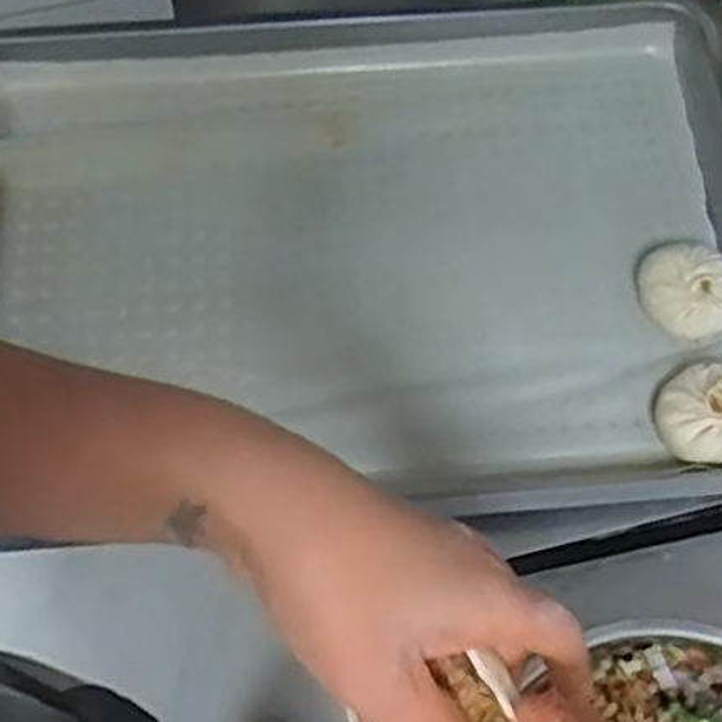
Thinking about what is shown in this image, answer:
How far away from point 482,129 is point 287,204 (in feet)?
0.555

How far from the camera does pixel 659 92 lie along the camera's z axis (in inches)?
29.07

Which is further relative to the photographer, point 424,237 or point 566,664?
point 424,237

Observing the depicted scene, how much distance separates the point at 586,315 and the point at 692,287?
76 mm

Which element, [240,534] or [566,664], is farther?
[566,664]

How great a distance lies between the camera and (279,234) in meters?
0.693

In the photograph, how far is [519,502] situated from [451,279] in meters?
0.176

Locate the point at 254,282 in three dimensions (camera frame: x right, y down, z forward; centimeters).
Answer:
(-7.6, -5.6, 67.8)

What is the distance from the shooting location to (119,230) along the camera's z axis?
70.0 cm

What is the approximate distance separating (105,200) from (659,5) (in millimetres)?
462

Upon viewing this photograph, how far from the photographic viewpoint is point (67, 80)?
0.731m

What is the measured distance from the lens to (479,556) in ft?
1.058

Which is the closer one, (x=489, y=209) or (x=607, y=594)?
(x=607, y=594)

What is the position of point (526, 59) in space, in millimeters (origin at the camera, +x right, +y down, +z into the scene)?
(133, -244, 751)

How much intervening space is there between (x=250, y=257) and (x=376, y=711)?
433 mm

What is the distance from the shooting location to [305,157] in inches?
28.30

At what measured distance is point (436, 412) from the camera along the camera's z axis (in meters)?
0.645

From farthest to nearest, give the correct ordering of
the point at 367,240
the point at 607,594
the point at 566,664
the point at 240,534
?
1. the point at 367,240
2. the point at 607,594
3. the point at 566,664
4. the point at 240,534

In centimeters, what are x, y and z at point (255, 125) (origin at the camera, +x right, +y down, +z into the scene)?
(-8.1, -18.1, 72.4)

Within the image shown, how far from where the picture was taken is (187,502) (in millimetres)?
306

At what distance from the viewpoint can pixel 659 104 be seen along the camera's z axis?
2.409 feet

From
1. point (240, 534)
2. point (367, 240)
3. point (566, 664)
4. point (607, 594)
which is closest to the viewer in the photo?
point (240, 534)

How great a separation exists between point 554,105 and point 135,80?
13.00 inches
